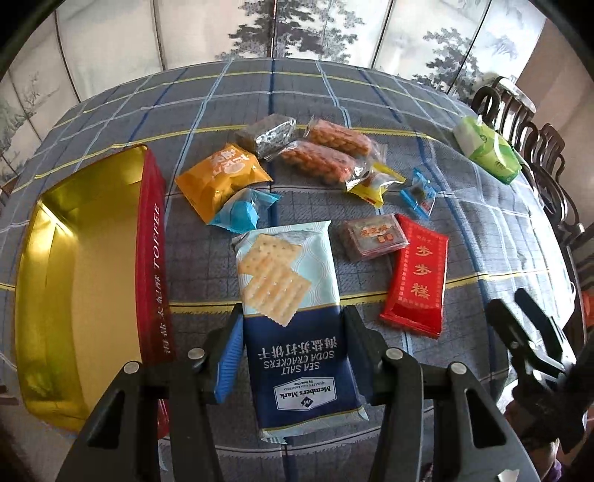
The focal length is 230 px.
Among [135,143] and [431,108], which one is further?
[431,108]

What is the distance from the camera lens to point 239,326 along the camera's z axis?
0.100 metres

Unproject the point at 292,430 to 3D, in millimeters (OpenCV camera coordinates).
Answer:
(-2, 90, 89)

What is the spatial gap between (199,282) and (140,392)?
0.385 feet

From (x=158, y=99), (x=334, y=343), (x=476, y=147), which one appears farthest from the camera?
(x=158, y=99)

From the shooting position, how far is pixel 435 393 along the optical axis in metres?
0.061

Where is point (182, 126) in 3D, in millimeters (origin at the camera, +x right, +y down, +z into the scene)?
(-155, -171, 250)

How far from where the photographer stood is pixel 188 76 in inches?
13.30

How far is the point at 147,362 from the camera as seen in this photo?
9.7cm

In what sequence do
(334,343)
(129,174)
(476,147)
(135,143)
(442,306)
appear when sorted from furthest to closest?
1. (476,147)
2. (135,143)
3. (129,174)
4. (442,306)
5. (334,343)

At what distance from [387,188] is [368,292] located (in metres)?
0.119

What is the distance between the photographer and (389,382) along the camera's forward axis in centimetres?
6.5

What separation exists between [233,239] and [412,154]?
27.5cm

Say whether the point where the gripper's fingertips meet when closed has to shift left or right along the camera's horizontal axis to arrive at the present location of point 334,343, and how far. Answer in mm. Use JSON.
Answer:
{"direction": "right", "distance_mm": 19}

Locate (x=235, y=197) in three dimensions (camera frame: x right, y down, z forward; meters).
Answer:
(-0.050, -0.045, 0.178)

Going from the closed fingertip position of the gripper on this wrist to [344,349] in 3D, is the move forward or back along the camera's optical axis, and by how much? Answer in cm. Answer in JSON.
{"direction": "back", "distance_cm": 2.6}

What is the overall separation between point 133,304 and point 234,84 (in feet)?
1.244

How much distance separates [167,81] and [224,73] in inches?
5.20

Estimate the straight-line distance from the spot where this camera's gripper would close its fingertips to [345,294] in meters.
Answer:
0.058

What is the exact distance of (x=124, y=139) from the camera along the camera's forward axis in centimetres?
23.8

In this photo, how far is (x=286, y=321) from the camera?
0.357 feet

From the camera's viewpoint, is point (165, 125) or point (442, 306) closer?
point (442, 306)

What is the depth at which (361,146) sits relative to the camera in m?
0.231

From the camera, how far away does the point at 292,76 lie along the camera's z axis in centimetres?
34.7

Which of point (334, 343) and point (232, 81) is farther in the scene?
point (232, 81)

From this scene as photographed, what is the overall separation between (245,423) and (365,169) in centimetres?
24.2

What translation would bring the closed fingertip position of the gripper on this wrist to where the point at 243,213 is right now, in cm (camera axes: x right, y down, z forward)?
(-4.0, -6.4, 3.9)
